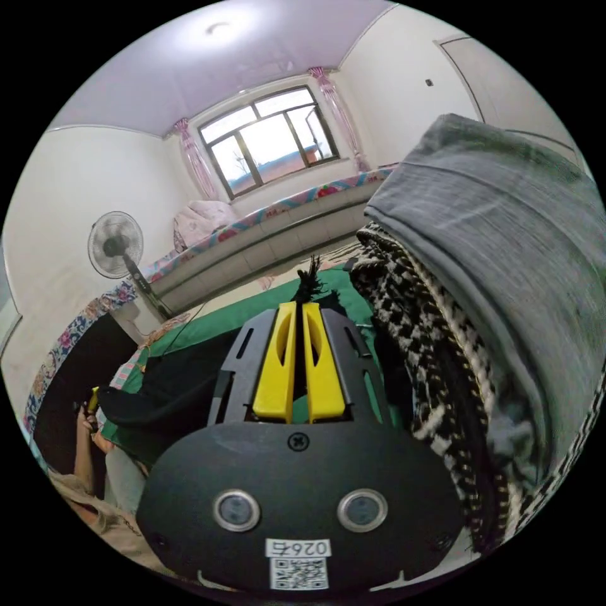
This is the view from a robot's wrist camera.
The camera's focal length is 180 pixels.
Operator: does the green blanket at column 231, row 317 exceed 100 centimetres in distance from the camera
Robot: No.
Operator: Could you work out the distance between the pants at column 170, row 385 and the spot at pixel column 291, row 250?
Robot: Looks like 118.0 centimetres.
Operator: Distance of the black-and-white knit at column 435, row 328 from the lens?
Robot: That's 13.7 centimetres.
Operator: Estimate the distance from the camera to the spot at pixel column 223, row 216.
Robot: 223.9 centimetres or so.
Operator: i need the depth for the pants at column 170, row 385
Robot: Around 52.2 centimetres.
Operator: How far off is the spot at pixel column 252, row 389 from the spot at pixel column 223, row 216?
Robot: It's about 281.1 centimetres.
